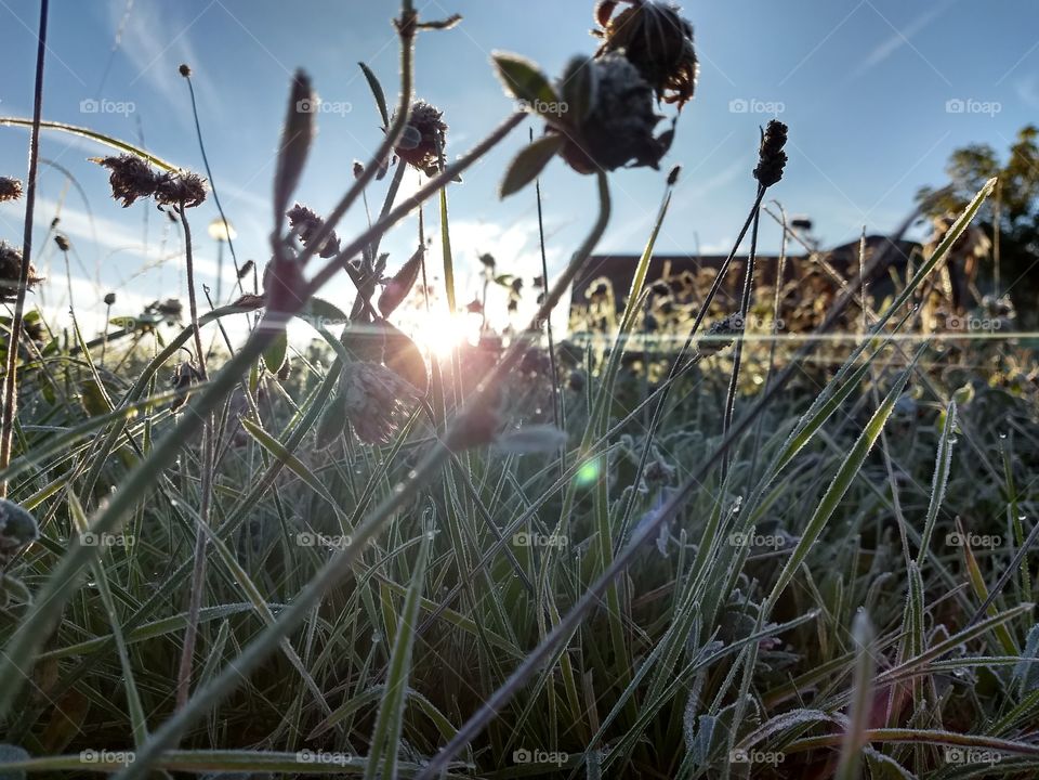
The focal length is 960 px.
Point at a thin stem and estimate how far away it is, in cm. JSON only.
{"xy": [202, 483], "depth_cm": 45.8}
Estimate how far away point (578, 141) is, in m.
0.33
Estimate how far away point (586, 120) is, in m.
0.33
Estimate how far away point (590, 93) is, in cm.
32.2
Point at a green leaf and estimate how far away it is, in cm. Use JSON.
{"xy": [840, 485], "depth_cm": 48.2}
